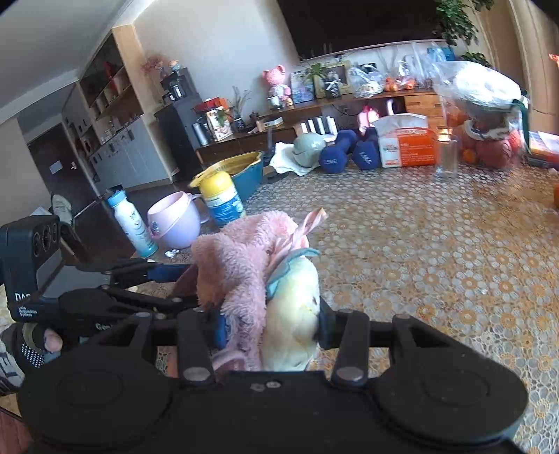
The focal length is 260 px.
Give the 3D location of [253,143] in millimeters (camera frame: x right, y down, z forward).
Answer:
(-182, -823, 2163)

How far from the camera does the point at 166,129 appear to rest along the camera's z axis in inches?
101.89

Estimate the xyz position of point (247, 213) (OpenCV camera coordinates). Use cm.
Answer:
(-5.6, -5.1, 54.6)

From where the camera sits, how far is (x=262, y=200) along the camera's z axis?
57.6 centimetres

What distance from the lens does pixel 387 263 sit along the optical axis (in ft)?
1.008

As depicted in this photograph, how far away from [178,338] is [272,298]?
50mm

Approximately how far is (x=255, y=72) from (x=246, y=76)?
109 mm

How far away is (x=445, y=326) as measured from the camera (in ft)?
0.680

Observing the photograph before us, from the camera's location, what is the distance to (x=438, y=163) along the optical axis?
1.369 ft

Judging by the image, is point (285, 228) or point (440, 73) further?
point (440, 73)

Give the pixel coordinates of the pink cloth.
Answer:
[241, 258]

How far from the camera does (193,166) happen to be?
2.726 m

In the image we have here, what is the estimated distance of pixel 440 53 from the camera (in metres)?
1.096

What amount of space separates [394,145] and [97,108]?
4.567 metres

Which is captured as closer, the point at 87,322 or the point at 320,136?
the point at 87,322

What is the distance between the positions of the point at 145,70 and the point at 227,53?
4.062ft

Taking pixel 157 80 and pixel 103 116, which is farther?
pixel 103 116

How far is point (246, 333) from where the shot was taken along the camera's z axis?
0.335 ft
